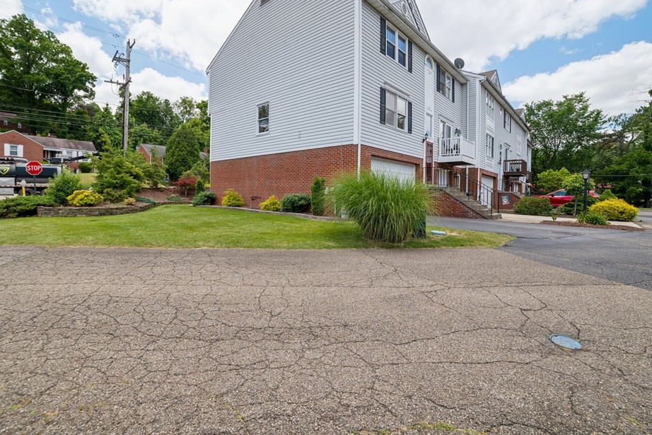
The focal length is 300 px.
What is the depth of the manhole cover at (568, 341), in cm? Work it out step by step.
Opposite edges: (550, 337), (582, 347)
Actual span ≈ 30.9 cm
Span in pixels = √((582 - 550)² + (347 - 337)²) = 34 px
Depth = focal length × actual span / span in pixels = 300 × 30.9 / 34 = 272.6 cm
